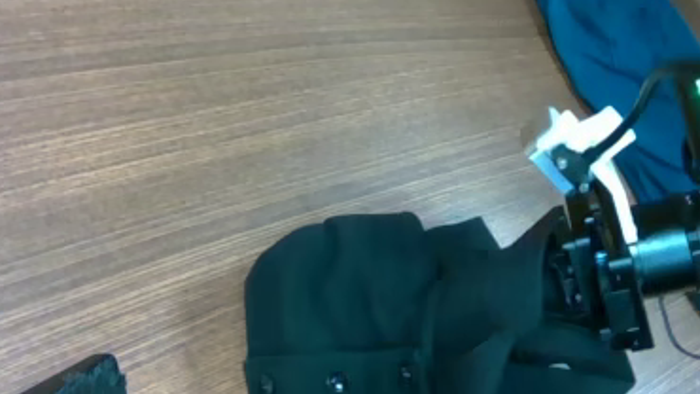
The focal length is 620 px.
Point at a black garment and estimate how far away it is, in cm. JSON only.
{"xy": [434, 393], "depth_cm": 34.9}
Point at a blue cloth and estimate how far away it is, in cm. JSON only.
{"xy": [619, 27], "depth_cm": 68.3}
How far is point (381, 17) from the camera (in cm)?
54.1
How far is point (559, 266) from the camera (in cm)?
34.6
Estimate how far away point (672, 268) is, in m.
0.332
